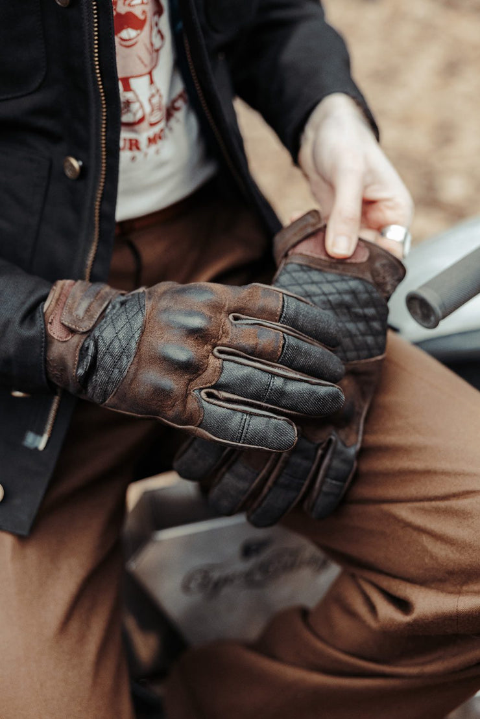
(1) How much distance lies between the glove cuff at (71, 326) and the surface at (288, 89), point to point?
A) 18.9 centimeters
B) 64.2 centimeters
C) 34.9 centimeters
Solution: C)
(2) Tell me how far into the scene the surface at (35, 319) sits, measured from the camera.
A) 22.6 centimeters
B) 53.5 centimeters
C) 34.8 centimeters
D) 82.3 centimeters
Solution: D)
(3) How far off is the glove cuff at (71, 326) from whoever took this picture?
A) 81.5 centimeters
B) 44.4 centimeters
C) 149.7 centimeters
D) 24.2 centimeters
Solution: A)
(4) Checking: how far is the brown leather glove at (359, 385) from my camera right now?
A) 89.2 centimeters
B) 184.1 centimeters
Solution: A)
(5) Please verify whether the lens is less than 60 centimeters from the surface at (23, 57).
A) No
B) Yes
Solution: A)
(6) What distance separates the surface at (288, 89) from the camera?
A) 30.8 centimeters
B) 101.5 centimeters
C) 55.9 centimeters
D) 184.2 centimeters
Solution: B)
